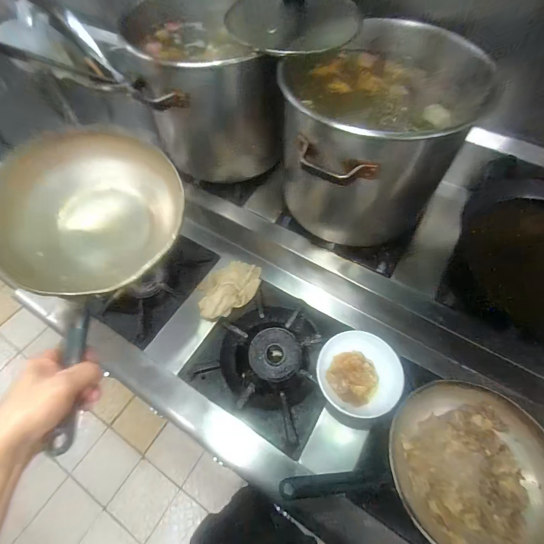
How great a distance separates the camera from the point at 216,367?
0.67m

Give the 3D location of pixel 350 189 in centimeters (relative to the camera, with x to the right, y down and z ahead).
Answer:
(16.3, -17.2, 63.3)

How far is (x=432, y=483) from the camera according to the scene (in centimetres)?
54.4

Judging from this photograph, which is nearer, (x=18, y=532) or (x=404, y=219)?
(x=404, y=219)

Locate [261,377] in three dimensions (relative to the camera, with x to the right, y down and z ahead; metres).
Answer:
(-0.024, 0.246, 0.712)

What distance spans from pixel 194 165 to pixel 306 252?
0.37 m

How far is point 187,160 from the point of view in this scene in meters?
0.79

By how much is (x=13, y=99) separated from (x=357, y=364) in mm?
1762

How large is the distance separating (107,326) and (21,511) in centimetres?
104.1

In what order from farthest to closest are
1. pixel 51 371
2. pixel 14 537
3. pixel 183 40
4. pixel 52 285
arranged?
pixel 14 537
pixel 183 40
pixel 52 285
pixel 51 371

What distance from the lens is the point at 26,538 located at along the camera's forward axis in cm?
111.6

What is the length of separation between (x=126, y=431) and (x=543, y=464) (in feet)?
4.57

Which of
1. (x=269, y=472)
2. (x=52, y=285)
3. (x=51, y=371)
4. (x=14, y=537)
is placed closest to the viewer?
(x=51, y=371)

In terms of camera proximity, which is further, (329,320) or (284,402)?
(329,320)

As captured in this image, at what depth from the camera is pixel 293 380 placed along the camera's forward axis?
720 mm

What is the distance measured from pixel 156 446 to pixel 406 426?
1.12 m

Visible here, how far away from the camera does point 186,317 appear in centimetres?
74.5

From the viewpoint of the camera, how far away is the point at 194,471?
125.2 cm

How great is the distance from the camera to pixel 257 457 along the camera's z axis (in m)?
0.61

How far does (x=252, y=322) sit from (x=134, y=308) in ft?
0.96

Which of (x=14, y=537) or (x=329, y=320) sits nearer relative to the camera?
(x=329, y=320)

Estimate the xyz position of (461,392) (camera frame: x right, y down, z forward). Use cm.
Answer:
(36.8, 23.4, 59.3)

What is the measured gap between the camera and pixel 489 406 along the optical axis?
575 mm
